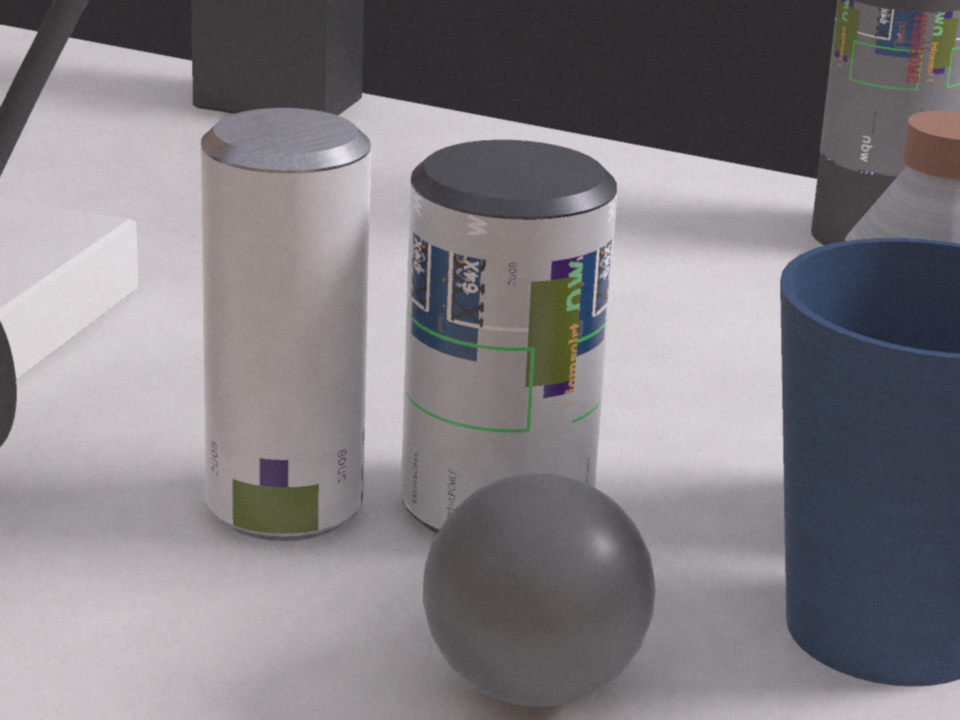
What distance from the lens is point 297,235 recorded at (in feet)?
2.063

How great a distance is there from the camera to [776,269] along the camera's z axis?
91.7cm

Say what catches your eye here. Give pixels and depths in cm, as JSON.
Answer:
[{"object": "can", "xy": [503, 318], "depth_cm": 64.0}]

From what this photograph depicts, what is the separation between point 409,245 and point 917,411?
17.9 centimetres

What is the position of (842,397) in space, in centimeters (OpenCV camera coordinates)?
(10.1, 1.0, 57.6)

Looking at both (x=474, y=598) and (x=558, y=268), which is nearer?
(x=474, y=598)

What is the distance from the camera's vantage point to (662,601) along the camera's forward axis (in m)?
0.652

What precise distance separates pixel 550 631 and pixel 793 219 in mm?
460

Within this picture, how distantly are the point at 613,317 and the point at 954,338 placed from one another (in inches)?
9.41

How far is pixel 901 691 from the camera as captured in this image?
0.611 meters

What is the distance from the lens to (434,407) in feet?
2.175

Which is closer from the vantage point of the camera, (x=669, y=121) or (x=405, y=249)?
(x=405, y=249)

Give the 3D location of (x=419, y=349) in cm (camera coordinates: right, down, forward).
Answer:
(-1.9, -0.3, 66.2)

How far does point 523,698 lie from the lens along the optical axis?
22.61 inches

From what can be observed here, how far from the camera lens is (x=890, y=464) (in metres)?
0.576

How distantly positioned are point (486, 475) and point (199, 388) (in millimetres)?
162

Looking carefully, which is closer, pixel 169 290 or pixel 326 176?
pixel 326 176

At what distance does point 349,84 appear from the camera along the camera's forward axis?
3.593 ft
